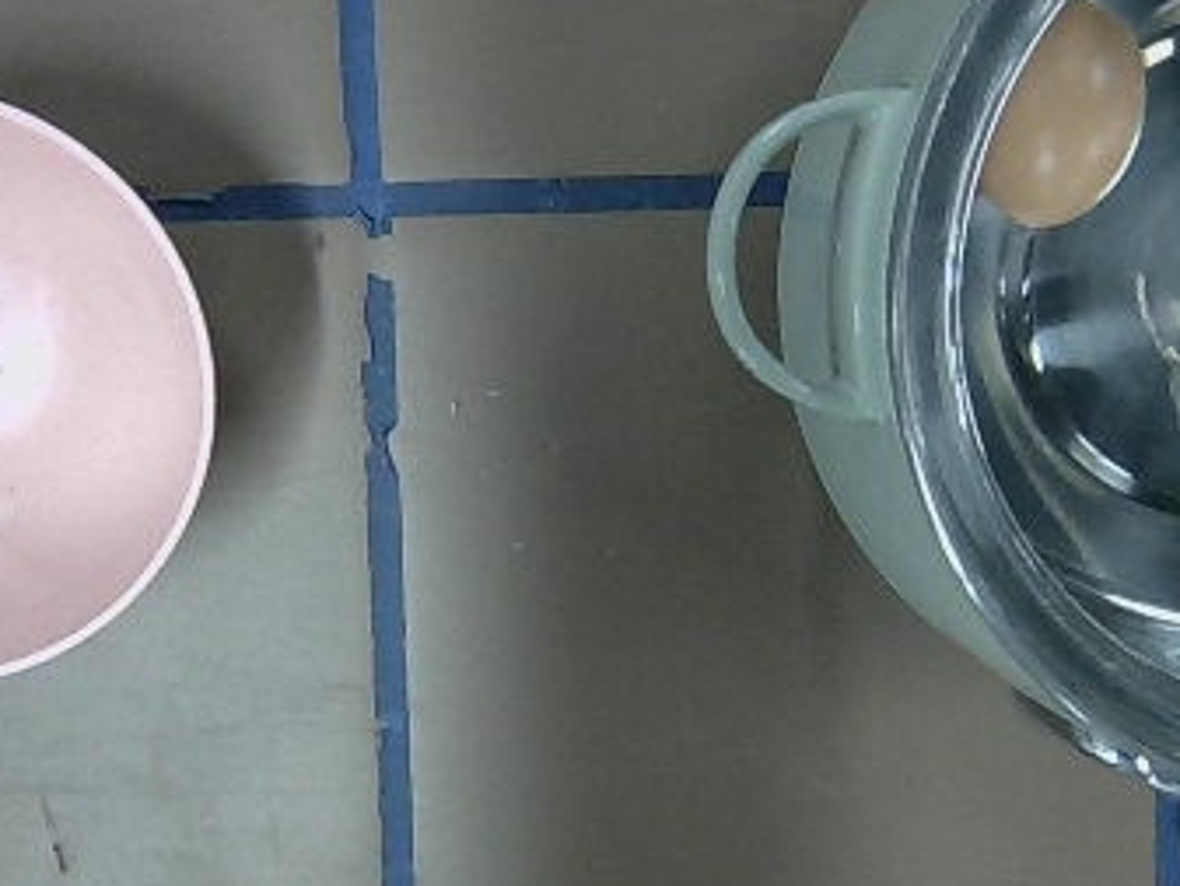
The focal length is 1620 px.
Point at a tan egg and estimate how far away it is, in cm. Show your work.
Location: (1069, 127)
Endpoints: (1021, 222), (1121, 22)
Apparent size = sqrt((1121 - 1021)^2 + (222 - 22)^2) = 224 px
Real size: about 5.3 cm
Distance from the camera = focal length * real size / apparent size = 1620 * 5.3 / 224 = 38.3 cm
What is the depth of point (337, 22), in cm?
46.0
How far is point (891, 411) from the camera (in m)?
0.348
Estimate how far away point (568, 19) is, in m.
0.461
